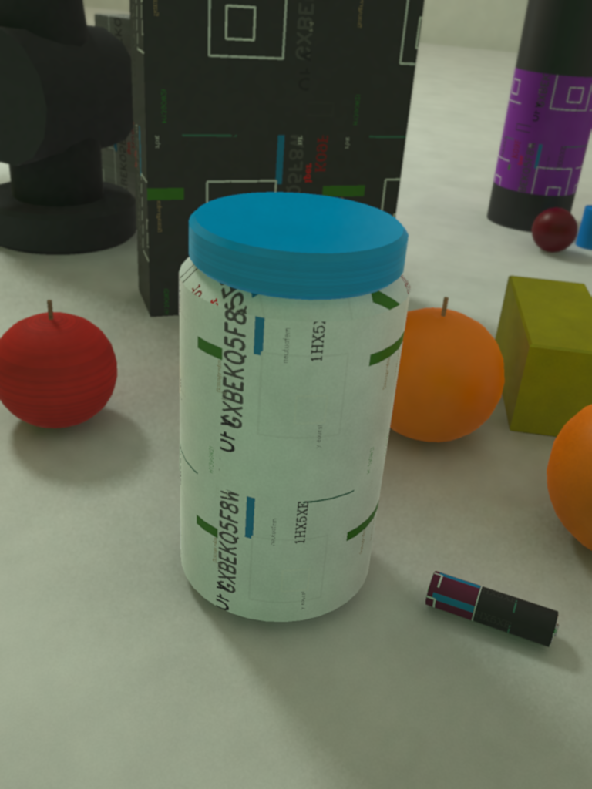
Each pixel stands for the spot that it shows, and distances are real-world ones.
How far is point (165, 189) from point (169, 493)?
233 mm

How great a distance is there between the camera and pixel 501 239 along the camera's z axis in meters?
0.78

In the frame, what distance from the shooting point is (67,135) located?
61.8cm

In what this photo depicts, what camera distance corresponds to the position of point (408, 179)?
0.99 metres

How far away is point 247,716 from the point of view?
0.26m

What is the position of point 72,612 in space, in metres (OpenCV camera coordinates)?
(-0.087, 0.085, 0.298)

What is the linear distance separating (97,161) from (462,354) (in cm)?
42.2

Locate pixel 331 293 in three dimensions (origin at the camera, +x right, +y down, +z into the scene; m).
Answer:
(0.011, -0.031, 0.233)

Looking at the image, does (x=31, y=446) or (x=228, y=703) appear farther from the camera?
(x=31, y=446)

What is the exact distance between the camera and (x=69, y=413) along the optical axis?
0.39 metres

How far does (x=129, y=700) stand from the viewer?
265 mm

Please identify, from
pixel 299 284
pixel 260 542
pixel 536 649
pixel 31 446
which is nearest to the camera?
pixel 299 284

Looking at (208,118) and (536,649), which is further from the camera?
(208,118)

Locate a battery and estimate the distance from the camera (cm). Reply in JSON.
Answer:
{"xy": [492, 609], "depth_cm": 29.9}

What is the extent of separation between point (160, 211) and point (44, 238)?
6.75 inches

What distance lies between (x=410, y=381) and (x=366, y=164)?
0.22 m

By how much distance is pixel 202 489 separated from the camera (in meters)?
0.28

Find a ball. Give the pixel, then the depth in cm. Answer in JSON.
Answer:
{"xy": [554, 229], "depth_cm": 72.8}

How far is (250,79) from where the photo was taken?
19.44 inches
